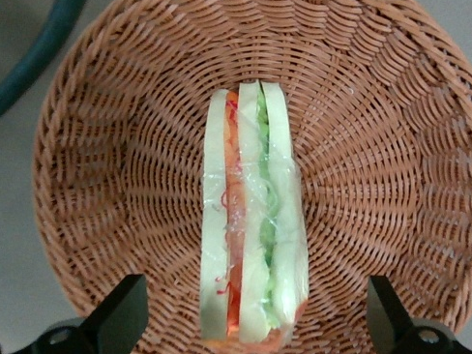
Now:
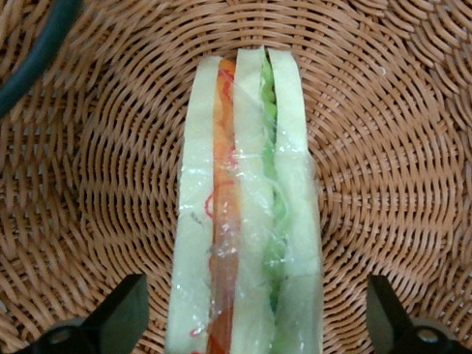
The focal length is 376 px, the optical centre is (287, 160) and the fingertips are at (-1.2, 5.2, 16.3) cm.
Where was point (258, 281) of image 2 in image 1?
[257, 245]
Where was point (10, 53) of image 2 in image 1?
[78, 99]
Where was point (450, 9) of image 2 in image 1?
[393, 46]
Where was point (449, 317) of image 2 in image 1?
[415, 279]
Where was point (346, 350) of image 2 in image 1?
[340, 310]
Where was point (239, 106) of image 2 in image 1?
[241, 128]
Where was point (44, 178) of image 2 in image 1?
[101, 187]
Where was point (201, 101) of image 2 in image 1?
[214, 125]
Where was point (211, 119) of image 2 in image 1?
[222, 138]
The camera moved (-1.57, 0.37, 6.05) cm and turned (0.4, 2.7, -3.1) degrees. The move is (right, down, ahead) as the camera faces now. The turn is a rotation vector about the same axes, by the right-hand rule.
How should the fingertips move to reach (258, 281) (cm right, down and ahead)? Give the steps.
Match in image 1: (257, 245)
Lens distortion: small
With the camera's turn undone = (257, 245) rotated by (-0.4, -2.7, 3.1) degrees = (234, 246)
Shift in y = 246 − 281 = -35 px
Pixels from centre = 246 − 160 = 86 px
Depth = (focal length × move down − pixels from centre × move ahead) / shift = (376 × 0.37 − 86 × 6.05) / (-35) = (139.12 − 520.3) / (-35) = -381.18 / (-35) = 10.9 cm
Right of the camera = (x − centre x) × depth / focal length = (258 − 287) × 10.9 / 376 = -0.8 cm
Down from the camera = (y − centre y) × depth / focal length = (281 − 160) × 10.9 / 376 = 3.5 cm
From the fingertips = (right, down, depth) − fingertips = (-0.8, 3.5, 10.9) − (-1.2, 5.2, 16.3) = (0.4, -1.7, -5.4) cm
Between the fingers? no
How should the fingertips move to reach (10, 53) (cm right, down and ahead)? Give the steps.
Match in image 1: (78, 99)
Lens distortion: small
With the camera's turn undone = (78, 99) rotated by (-0.4, -2.7, 3.1) degrees = (58, 88)
Shift in x = 58 − 10 = 48 px
Pixels from centre = 58 − 287 = -229 px
Depth = (focal length × move right − pixels from centre × move ahead) / shift = (376 × (-1.57) − (-229) × 6.05) / 48 = (-590.32 − (-1385.45)) / 48 = 795.13 / 48 = 16.6 cm
Right of the camera = (x − centre x) × depth / focal length = (10 − 287) × 16.6 / 376 = -12.2 cm
Down from the camera = (y − centre y) × depth / focal length = (53 − 160) × 16.6 / 376 = -4.7 cm
From the fingertips = (right, down, depth) − fingertips = (-12.2, -4.7, 16.6) − (-1.2, 5.2, 16.3) = (-11.0, -9.9, 0.3) cm
Between the fingers? no
